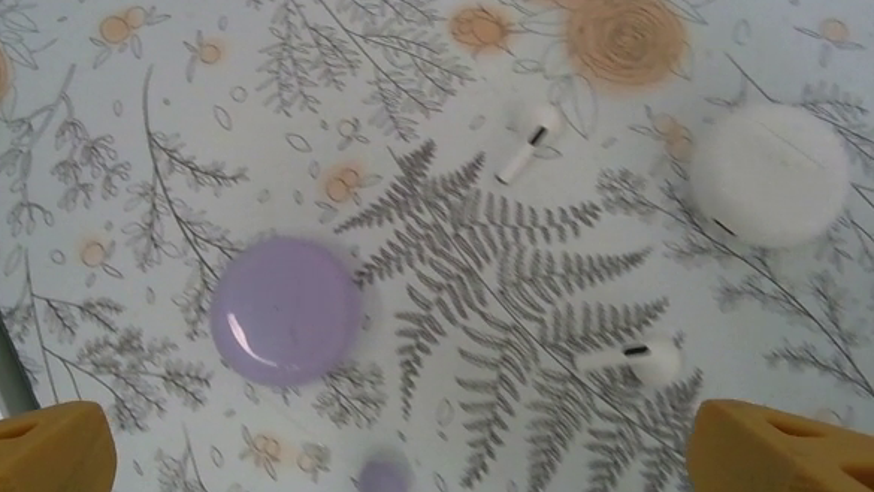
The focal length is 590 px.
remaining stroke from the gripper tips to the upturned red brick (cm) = upturned red brick not found
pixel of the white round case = (770, 175)
